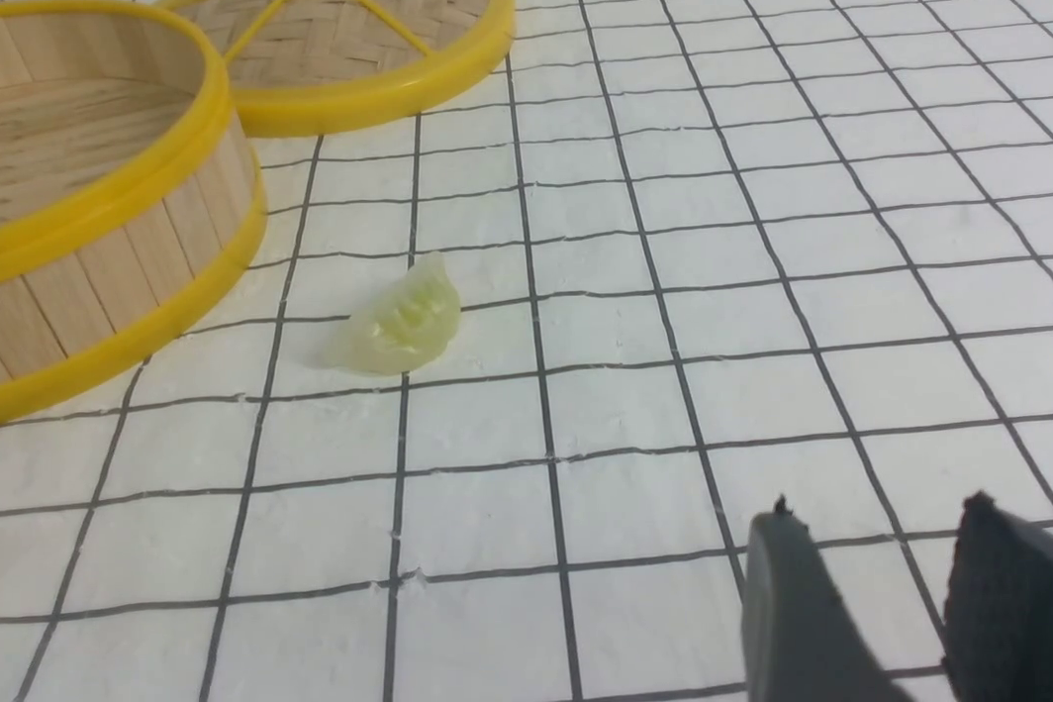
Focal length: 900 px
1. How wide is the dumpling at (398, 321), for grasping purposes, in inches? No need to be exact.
Somewhere near 2 in.
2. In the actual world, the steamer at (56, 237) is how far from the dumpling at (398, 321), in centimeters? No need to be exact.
I'd say 11 cm.
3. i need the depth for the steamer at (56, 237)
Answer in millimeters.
Around 292 mm.
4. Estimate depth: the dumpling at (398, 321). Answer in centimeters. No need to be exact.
I'd say 32 cm.
